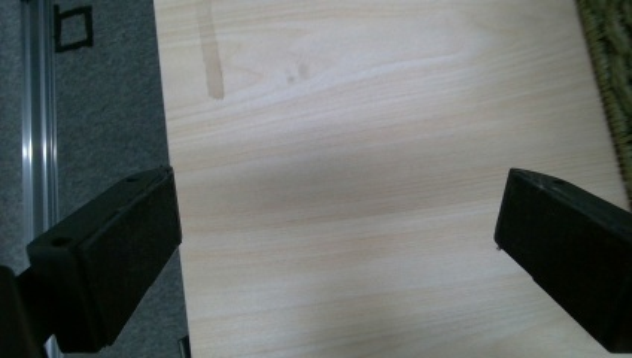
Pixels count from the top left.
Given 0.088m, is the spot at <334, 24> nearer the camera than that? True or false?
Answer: false
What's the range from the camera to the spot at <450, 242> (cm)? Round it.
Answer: 17cm
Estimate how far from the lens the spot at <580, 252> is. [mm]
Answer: 69mm
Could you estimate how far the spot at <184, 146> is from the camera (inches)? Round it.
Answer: 7in
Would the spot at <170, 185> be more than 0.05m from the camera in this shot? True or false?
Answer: true
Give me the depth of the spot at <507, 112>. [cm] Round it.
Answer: 18cm
